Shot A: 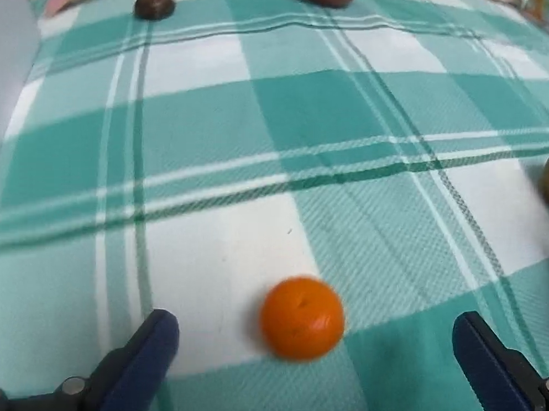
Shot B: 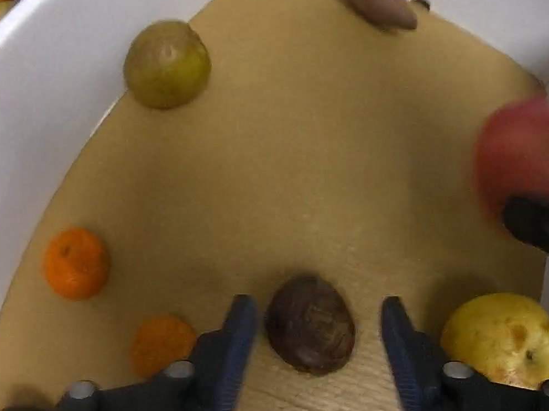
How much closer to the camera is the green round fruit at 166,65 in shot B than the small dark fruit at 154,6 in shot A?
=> 11 centimetres
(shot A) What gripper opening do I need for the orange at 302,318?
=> 3 centimetres
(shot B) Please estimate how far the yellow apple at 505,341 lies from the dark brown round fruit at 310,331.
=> 8 centimetres
